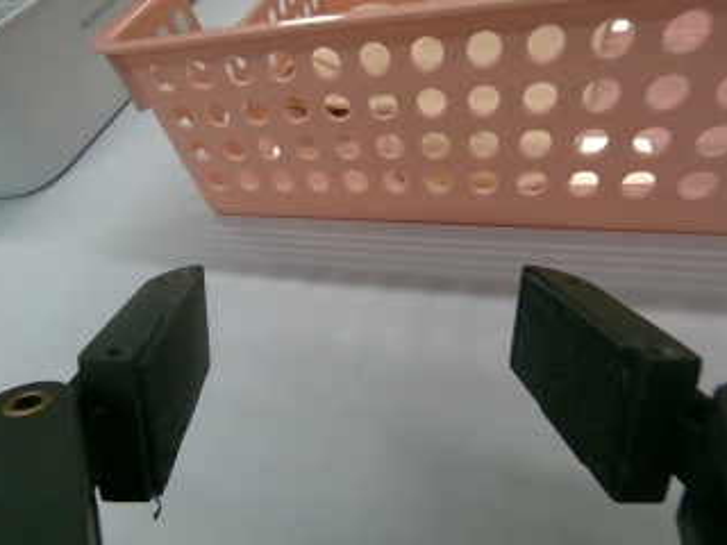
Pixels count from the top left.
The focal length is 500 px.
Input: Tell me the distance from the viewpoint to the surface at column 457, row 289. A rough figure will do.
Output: roughly 7 inches
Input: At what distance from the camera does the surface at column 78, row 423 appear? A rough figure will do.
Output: roughly 2 inches
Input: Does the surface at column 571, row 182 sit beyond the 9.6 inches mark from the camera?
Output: no
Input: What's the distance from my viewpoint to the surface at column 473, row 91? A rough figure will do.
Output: roughly 6 inches
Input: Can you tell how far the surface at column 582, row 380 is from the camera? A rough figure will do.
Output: roughly 3 inches
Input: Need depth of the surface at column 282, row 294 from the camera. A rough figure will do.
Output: roughly 7 inches
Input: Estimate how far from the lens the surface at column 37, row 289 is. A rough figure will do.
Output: roughly 8 inches
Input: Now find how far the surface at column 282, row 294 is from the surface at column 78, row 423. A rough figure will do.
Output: roughly 5 inches
